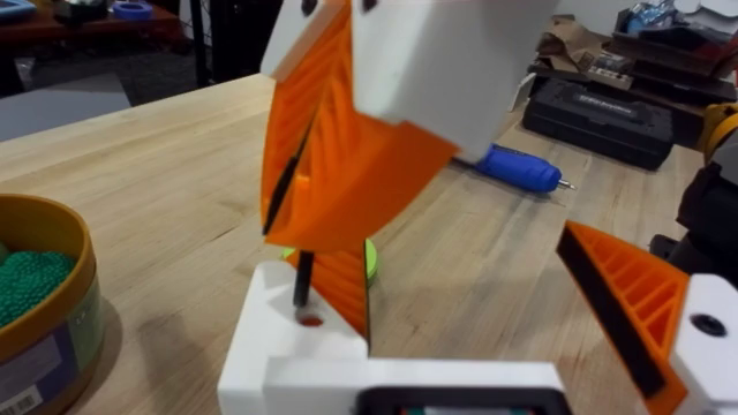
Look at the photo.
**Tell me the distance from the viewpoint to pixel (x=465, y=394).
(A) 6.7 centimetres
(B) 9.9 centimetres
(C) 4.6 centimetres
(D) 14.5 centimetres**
A

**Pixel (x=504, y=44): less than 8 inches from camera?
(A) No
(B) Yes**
B

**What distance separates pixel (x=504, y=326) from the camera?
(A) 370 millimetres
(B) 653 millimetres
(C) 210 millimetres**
A

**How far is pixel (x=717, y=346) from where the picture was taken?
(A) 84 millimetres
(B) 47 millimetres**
A

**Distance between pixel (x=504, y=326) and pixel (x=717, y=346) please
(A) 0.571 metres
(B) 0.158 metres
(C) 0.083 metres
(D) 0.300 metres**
D

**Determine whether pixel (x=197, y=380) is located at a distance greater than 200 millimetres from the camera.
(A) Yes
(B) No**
A

